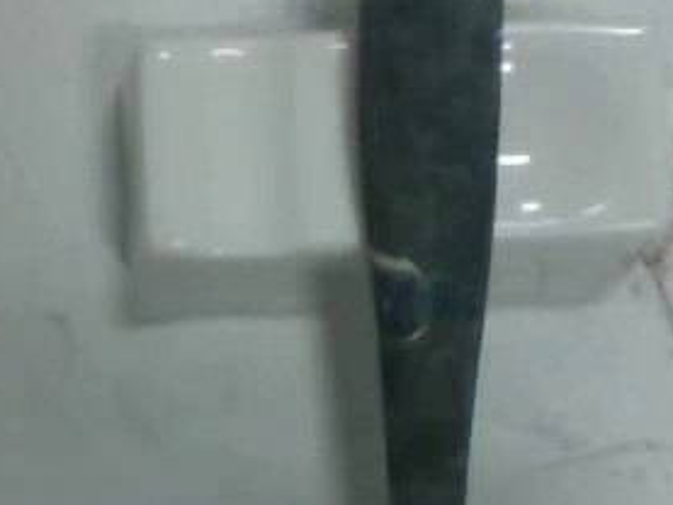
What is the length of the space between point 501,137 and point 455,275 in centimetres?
2.0

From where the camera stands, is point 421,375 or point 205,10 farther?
point 205,10

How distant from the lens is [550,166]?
0.20m

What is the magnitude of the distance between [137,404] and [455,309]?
0.153ft

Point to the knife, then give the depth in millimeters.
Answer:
[428, 161], 193 millimeters

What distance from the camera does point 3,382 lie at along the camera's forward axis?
0.658 feet

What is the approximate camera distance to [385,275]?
19.2 cm

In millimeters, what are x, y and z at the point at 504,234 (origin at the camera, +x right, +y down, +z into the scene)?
(22, -2, 196)

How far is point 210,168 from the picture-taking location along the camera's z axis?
19.3cm

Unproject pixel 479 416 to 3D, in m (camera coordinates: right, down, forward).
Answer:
(0.020, 0.023, 0.209)

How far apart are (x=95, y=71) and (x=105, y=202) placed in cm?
1.9

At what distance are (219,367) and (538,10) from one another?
0.07 m

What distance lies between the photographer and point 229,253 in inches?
7.56

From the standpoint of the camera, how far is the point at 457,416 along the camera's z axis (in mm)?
187

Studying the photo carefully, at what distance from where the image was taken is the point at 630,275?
0.21m

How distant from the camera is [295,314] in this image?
20.7 centimetres
